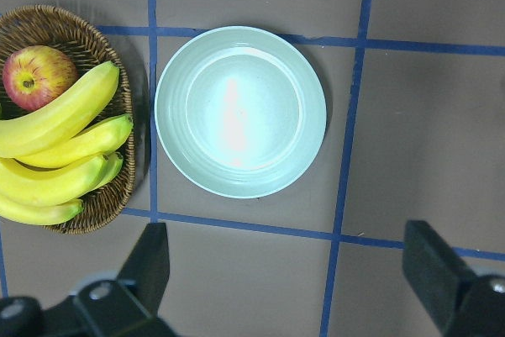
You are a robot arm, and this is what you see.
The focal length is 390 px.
The approach depth from the fingertips to the plate at (239,102) is about 12.0 inches.
The end-effector-frame vertical offset from the gripper line to the plate at (239,102) comes out to 0.5 inches up.
Lining my fingers up with the plate at (239,102) takes a sideways move of 1.5 inches to the left.
